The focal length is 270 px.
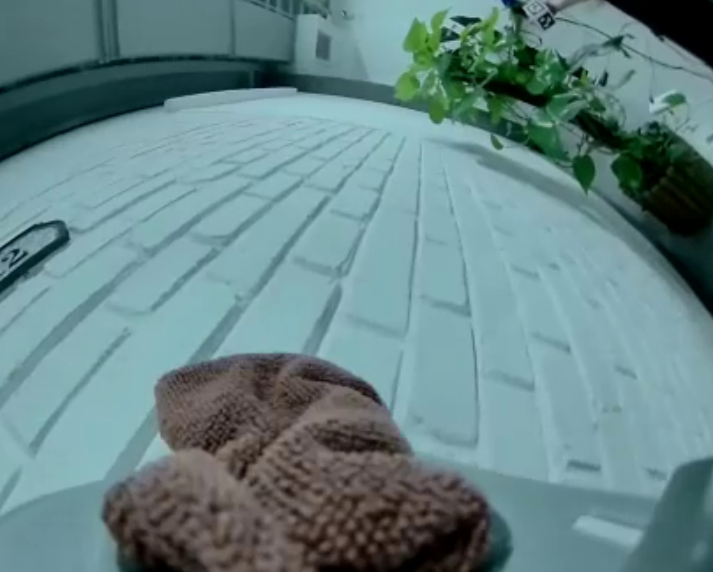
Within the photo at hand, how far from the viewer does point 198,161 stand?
0.47 m

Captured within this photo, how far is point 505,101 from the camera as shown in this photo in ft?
3.28

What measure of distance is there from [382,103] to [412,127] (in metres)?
1.78

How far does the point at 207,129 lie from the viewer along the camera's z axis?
72.9 centimetres

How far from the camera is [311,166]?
1.662 ft

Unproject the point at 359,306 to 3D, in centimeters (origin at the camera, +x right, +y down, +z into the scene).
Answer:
(0.2, 1.7, 22.7)

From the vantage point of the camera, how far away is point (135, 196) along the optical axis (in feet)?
1.05

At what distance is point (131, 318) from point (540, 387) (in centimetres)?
34.3

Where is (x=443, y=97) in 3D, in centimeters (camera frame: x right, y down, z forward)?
(38.1, -79.4, 101.5)

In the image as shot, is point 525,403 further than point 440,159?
No

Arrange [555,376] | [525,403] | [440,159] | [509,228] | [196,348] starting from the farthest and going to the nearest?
[440,159]
[509,228]
[555,376]
[525,403]
[196,348]

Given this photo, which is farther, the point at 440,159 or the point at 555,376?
the point at 440,159

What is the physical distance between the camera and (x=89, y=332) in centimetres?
14.3

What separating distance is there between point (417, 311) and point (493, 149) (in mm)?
1516

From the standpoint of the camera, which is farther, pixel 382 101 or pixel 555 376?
pixel 382 101

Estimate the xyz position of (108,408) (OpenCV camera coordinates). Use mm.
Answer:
(-151, 73, 110)

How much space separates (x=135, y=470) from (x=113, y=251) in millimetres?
239

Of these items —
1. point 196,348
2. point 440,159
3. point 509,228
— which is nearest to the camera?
point 196,348

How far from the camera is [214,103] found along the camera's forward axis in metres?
1.40

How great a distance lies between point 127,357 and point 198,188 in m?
0.31

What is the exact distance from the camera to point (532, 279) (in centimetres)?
33.9

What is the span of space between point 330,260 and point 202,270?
0.13 meters

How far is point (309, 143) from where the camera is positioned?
665 millimetres
